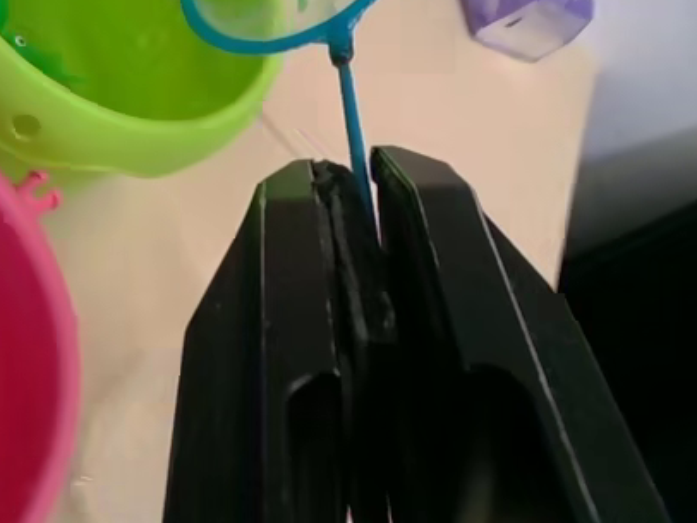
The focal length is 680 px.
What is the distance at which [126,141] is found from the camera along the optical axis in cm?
15.8

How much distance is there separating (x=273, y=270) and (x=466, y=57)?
49.3 cm

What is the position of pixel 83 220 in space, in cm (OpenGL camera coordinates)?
(-9.0, 1.4, -22.0)

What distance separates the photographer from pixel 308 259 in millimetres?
67

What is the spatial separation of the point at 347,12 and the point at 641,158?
0.72m

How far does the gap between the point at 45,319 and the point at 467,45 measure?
465 millimetres

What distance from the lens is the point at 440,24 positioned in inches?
19.69

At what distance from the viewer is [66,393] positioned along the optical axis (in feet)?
0.41

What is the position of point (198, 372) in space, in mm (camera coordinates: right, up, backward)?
(-14, -10, -62)

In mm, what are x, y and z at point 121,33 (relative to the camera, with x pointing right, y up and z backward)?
(-79, 79, -223)

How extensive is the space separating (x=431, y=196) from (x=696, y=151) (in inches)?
31.39

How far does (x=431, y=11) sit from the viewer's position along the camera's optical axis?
19.50 inches

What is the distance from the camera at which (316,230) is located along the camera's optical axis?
71 millimetres

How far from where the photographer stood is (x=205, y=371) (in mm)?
62

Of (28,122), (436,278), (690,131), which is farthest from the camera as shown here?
(690,131)

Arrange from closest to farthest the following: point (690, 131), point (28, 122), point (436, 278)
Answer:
1. point (436, 278)
2. point (28, 122)
3. point (690, 131)

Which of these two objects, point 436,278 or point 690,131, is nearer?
point 436,278

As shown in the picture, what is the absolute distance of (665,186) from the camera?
0.80 meters

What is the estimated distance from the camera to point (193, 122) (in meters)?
0.17

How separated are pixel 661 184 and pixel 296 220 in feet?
2.70
